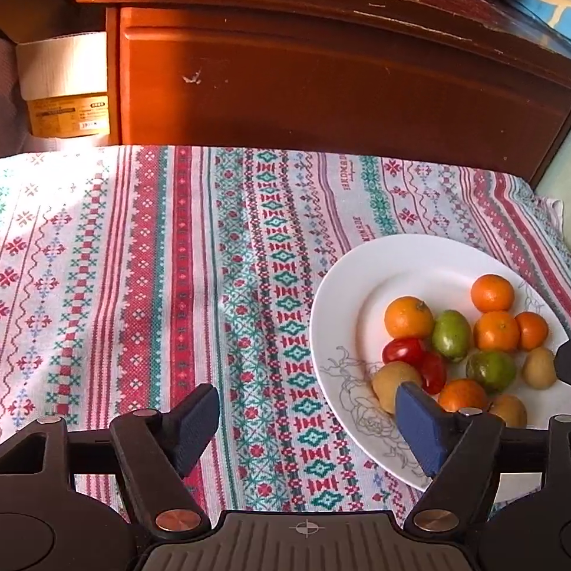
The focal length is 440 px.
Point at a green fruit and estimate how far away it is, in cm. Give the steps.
Pixel: (449, 332)
Opposite edges: (446, 358), (458, 311)
Size in the image = sqrt((458 - 446)^2 + (358 - 311)^2) = 49 px
Actual size ≈ 3.0 cm
Depth = focal length * actual size / size in the image = 440 * 3.0 / 49 = 26.9 cm
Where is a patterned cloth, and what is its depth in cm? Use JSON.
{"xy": [83, 287], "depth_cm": 25.3}
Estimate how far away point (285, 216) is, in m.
0.322
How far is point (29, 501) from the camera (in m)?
0.057
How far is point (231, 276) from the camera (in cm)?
28.1
